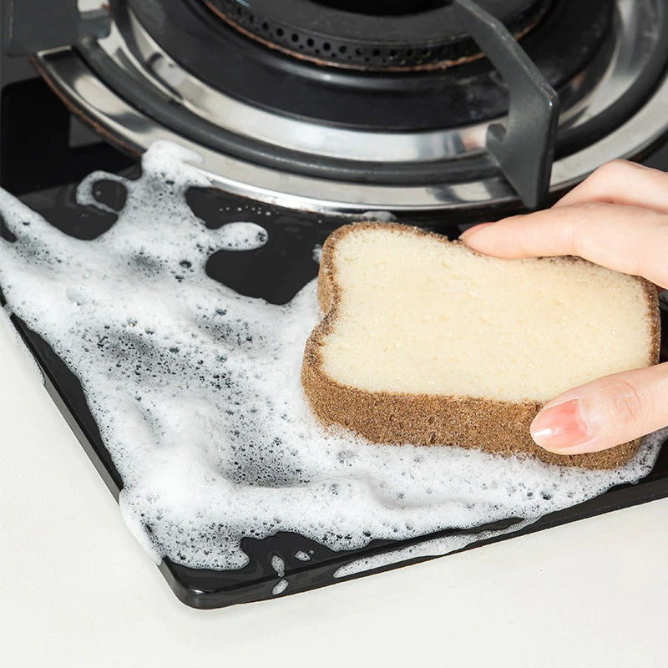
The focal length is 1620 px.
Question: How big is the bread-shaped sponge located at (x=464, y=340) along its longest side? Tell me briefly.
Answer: Looks like 4.1 inches.

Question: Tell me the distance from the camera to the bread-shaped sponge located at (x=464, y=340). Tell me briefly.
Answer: Roughly 18.9 inches from the viewpoint.

